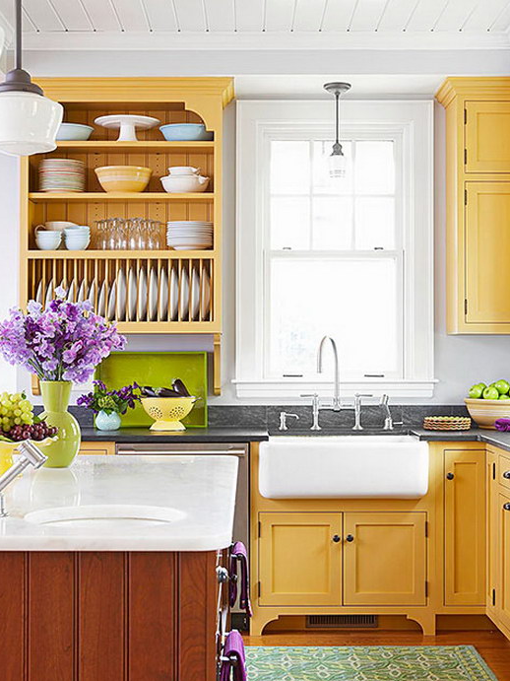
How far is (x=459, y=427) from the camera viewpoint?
180 inches

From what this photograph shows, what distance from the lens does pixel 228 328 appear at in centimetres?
498

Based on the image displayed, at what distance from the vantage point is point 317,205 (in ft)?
16.4

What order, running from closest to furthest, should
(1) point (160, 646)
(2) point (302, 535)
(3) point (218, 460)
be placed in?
(1) point (160, 646) → (3) point (218, 460) → (2) point (302, 535)

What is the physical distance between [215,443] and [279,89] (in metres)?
1.87

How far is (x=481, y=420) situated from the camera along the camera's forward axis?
4712 millimetres

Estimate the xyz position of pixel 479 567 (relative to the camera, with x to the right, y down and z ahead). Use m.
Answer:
(1.05, 1.06, 4.35)

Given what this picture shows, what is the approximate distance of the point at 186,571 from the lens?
188cm

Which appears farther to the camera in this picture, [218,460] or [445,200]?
[445,200]

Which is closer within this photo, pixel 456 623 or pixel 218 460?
pixel 218 460

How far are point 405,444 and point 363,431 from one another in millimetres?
422

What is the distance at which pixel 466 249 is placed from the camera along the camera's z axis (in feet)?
15.3

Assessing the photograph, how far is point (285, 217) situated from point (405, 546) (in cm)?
183

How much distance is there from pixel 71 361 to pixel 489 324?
2513 millimetres

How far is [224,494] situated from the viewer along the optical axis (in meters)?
2.40

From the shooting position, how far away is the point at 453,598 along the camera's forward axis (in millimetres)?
4356

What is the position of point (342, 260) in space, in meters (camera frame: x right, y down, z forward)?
(0.47, -0.43, 5.01)

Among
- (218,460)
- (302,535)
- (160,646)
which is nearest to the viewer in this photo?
(160,646)

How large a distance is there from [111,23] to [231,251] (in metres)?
1.31

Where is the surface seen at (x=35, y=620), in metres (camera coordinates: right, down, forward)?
(-0.44, 0.56, 1.89)

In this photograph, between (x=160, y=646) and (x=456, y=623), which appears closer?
(x=160, y=646)

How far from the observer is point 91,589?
6.21ft

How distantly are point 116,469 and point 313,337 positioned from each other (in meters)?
2.26
